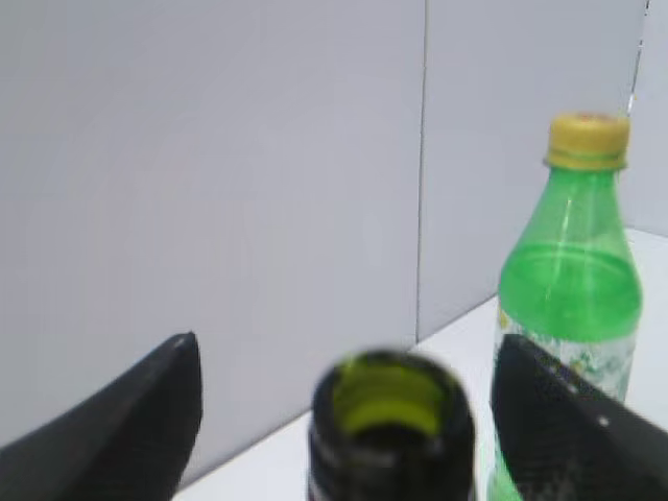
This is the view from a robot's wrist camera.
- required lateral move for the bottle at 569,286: right
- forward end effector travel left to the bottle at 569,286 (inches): 3.9
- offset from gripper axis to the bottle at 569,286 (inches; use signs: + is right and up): (3.8, -1.0)
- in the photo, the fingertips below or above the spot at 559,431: above
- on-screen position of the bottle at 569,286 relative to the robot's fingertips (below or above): above
